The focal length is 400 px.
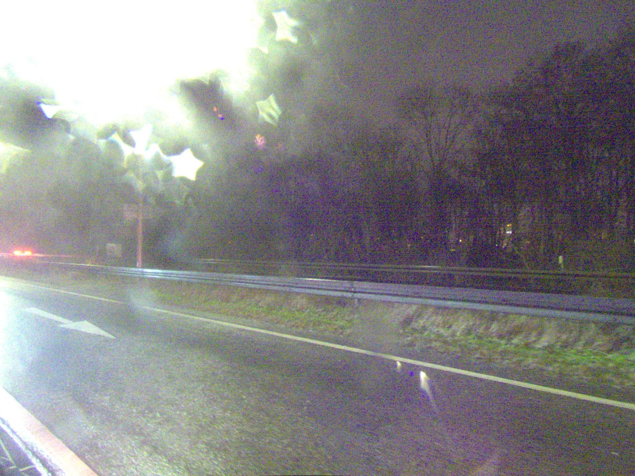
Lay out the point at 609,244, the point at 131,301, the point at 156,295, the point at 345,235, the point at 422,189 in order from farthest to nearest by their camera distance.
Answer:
the point at 422,189 > the point at 345,235 > the point at 609,244 > the point at 156,295 > the point at 131,301

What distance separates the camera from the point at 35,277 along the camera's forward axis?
59.2 ft

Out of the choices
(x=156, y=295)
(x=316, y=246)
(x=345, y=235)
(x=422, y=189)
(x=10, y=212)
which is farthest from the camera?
(x=422, y=189)

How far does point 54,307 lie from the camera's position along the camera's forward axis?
30.4 ft

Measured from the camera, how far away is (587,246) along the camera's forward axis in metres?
16.5

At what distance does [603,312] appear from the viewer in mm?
4798

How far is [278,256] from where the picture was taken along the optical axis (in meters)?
31.4

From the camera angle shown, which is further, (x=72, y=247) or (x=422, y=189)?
(x=72, y=247)

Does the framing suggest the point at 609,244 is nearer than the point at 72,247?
Yes

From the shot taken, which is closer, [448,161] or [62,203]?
[448,161]

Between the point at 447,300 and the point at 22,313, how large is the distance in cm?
888

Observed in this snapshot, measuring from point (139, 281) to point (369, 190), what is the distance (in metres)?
14.2

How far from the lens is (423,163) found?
41.9 m

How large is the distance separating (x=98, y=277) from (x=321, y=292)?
1129cm

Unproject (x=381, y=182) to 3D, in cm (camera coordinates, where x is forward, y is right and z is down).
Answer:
(2291, 372, -312)

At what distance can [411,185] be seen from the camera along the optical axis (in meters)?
25.9

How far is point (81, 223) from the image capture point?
167ft

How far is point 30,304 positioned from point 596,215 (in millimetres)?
32526

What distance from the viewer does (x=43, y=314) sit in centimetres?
843

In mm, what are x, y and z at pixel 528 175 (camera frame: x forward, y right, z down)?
(23512, 12350, -3580)

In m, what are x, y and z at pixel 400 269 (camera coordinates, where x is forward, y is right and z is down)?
(17.67, 3.70, 1.38)

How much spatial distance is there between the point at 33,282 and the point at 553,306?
732 inches

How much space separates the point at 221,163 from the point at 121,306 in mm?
31563
